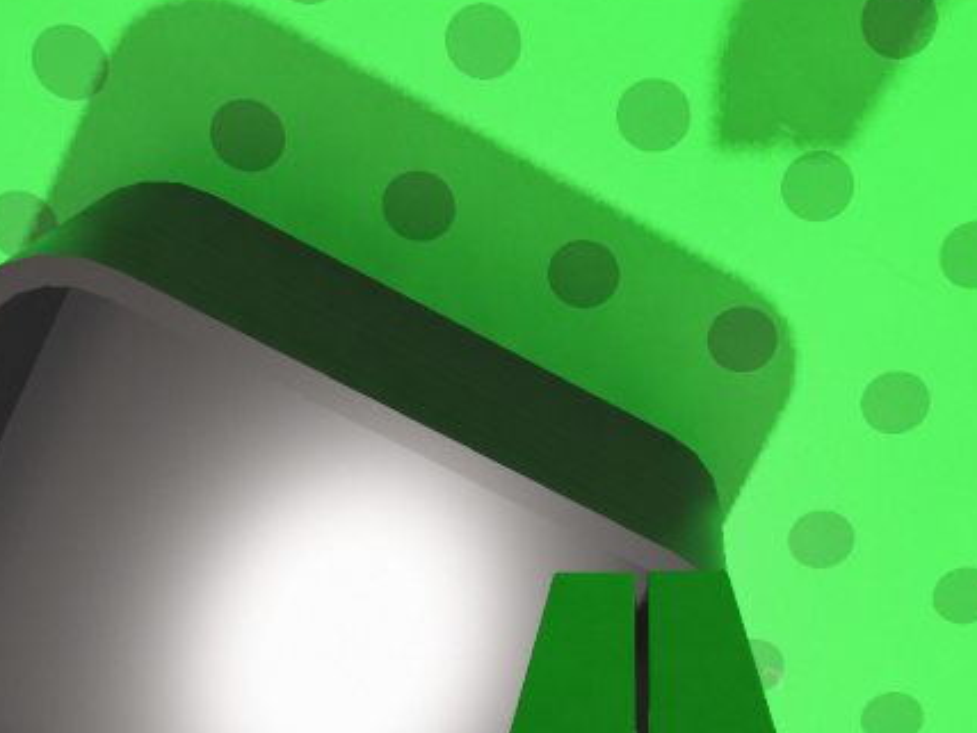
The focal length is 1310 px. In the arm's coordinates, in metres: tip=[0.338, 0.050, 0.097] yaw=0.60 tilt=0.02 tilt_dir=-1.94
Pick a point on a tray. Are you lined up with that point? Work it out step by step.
Tray: pixel (206, 553)
Where the gripper would land: (645, 397)
Offset right in the image ≈ -0.055 m
Offset up in the image ≈ -0.020 m
Image right, in the arm's axes = (cos(yaw), sin(yaw)) = (cos(0.60), sin(0.60)) = (0.825, 0.565)
Image up, in the arm's axes = (-sin(yaw), cos(yaw)) = (-0.565, 0.825)
Move = offset right * image right + offset up * image up = -0.055 * (0.825, 0.565) + (-0.020) * (-0.565, 0.825) = (-0.034, -0.048) m
New position = tip + move = (0.338, 0.050) + (-0.034, -0.048) = (0.304, 0.002) m
Length of the move = sqrt((-0.034)^2 + (-0.048)^2) = 0.059 m
Lined up (within 0.02 m)? 0.059 >= 0.02, so no
